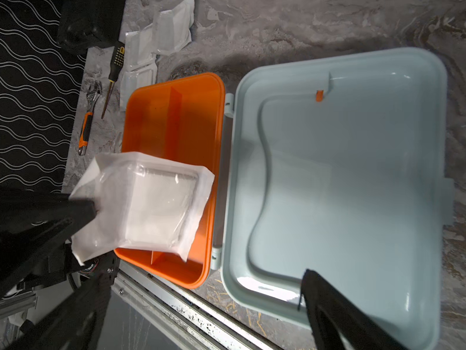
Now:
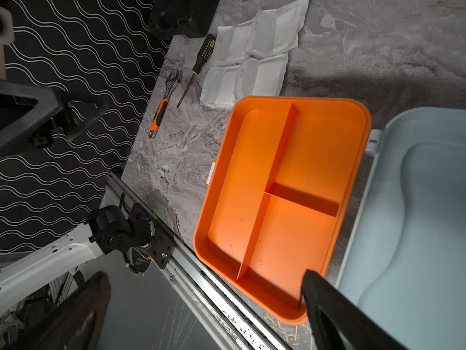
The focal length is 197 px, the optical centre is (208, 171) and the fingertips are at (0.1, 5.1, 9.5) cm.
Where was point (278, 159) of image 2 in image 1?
[169, 140]
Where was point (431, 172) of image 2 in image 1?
[278, 122]
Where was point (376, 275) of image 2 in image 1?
[253, 223]
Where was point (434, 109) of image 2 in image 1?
[265, 68]
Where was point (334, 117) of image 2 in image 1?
[202, 92]
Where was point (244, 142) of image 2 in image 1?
[143, 133]
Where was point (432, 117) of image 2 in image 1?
[268, 75]
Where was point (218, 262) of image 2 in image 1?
[137, 255]
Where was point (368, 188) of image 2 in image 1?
[233, 146]
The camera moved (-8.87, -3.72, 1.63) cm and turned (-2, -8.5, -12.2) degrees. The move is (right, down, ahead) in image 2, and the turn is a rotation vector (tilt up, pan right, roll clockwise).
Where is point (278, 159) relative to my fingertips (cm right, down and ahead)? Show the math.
Match in image 1: (169, 140)
Lens distortion: small
Without the rotation = (169, 140) rotated by (2, 8.5, 12.2) degrees = (206, 129)
Disparity in x = 206 - 278 = -72 px
Pixels from centre = 206 - 208 = -2 px
Depth = (focal length · move right - pixels from centre · move ahead) / disparity = (197 · (-8.87) - (-2) · 1.63) / (-72) = (-1747.39 - (-3.26)) / (-72) = -1744.13 / (-72) = 24.2 cm
Right of the camera = (x - centre x) · depth / focal length = (278 - 208) · 24.2 / 197 = 8.6 cm
Down from the camera = (y - centre y) · depth / focal length = (159 - 171) · 24.2 / 197 = -1.5 cm
Offset = (right, down, depth) - fingertips = (8.6, -1.5, 24.2) - (0.1, 5.1, 9.5) = (8.5, -6.6, 14.7) cm
If I closed now, would that point be between the fingertips? no
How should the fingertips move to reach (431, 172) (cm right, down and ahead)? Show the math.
Match in image 1: (278, 122)
Lens distortion: small
Without the rotation = (278, 122) rotated by (2, 8.5, 12.2) degrees = (324, 131)
Disparity in x = 324 - 431 = -107 px
Pixels from centre = 324 - 208 = 116 px
Depth = (focal length · move right - pixels from centre · move ahead) / disparity = (197 · (-8.87) - 116 · 1.63) / (-107) = (-1747.39 - 189.08) / (-107) = -1936.47 / (-107) = 18.1 cm
Right of the camera = (x - centre x) · depth / focal length = (431 - 208) · 18.1 / 197 = 20.5 cm
Down from the camera = (y - centre y) · depth / focal length = (172 - 171) · 18.1 / 197 = 0.1 cm
Offset = (right, down, depth) - fingertips = (20.5, 0.1, 18.1) - (0.1, 5.1, 9.5) = (20.4, -5.0, 8.6) cm
If I closed now, would that point be between the fingertips? no
